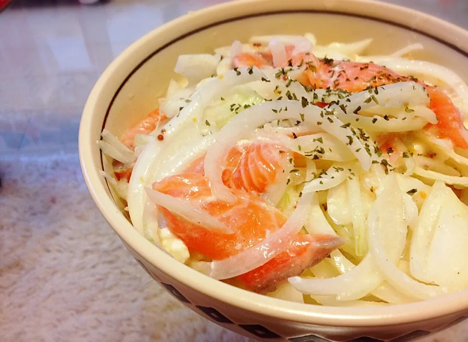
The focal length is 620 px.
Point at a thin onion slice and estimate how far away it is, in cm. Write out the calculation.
Pixel: (187, 211)
Edges: (145, 189), (232, 232)
Span in the image = √((232 − 145)² + (232 − 189)²) = 97 px
Actual span ≈ 2.9 cm
Distance = focal length × actual span / span in the image = 620 × 2.9 / 97 = 18.5 cm
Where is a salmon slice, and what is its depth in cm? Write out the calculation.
Pixel: (244, 230)
Edges: (152, 187), (315, 263)
Span in the image = √((315 − 152)² + (263 − 187)²) = 180 px
Actual span ≈ 5.3 cm
Distance = focal length × actual span / span in the image = 620 × 5.3 / 180 = 18.3 cm
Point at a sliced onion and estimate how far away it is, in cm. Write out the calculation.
Pixel: (263, 117)
Edges: (209, 149), (341, 122)
Span in the image = √((341 − 209)² + (149 − 122)²) = 135 px
Actual span ≈ 4.3 cm
Distance = focal length × actual span / span in the image = 620 × 4.3 / 135 = 19.7 cm
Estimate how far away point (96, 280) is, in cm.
24.7
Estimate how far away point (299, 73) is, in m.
0.22
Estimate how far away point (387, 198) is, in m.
0.19
